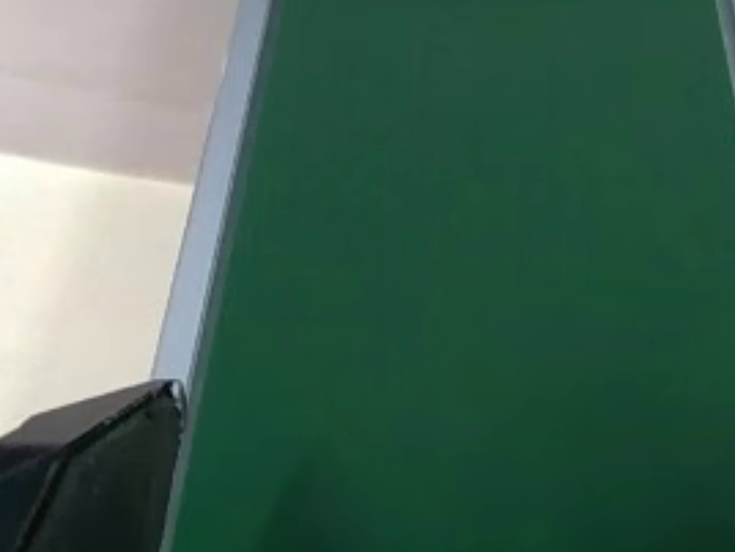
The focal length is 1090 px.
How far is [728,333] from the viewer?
0.123 meters

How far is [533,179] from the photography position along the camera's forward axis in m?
0.142

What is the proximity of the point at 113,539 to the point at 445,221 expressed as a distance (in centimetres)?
6.9

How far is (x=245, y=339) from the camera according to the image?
0.444 ft

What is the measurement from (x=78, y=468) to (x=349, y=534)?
43mm

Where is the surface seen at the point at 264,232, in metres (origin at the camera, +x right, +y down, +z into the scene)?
(-0.013, -0.006, 0.146)

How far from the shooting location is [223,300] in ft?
0.457

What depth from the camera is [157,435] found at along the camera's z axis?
9.8 centimetres

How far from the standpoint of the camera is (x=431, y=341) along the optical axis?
0.426 feet

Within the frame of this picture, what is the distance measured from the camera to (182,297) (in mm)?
144

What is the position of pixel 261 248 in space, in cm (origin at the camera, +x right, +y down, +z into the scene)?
(-1.4, -0.3, 14.5)

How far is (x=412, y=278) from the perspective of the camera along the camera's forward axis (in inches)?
5.33

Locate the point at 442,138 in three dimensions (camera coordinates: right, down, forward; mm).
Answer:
(10, -18, 149)

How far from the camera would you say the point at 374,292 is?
5.36 inches

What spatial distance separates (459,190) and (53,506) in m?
0.081

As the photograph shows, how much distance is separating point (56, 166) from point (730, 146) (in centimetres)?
19.4

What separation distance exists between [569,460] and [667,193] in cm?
4.1
